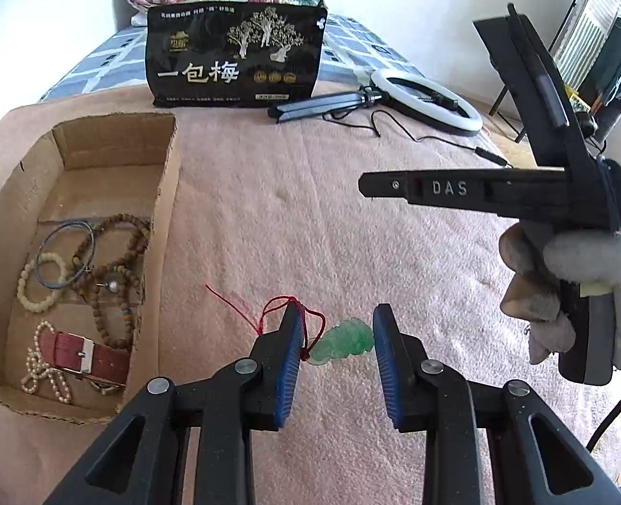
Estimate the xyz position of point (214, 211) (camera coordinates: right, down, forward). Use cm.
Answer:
(-8.9, -3.7, 25.6)

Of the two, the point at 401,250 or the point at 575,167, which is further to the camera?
the point at 401,250

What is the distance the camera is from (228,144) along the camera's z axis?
0.316 meters

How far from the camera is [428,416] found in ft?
0.209

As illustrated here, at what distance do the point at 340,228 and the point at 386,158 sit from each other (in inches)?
5.93

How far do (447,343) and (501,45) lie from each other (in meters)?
0.221

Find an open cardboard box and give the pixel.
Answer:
(164, 222)

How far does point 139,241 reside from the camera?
0.217 m

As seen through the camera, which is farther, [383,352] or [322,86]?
[322,86]

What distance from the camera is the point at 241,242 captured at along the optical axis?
0.796ft

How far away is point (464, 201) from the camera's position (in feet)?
0.381

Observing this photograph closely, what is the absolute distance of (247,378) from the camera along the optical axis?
76 millimetres

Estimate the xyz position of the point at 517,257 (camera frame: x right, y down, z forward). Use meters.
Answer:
(0.116, 0.004, 0.135)

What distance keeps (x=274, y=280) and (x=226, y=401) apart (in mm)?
164

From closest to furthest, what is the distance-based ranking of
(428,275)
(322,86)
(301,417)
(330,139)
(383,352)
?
(383,352), (301,417), (428,275), (330,139), (322,86)

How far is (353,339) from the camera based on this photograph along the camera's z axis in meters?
0.116

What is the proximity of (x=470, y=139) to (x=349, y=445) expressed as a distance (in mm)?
532

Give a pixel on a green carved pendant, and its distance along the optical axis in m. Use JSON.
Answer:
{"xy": [343, 341], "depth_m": 0.116}

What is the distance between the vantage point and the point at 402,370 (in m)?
0.078

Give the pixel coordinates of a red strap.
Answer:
(82, 355)
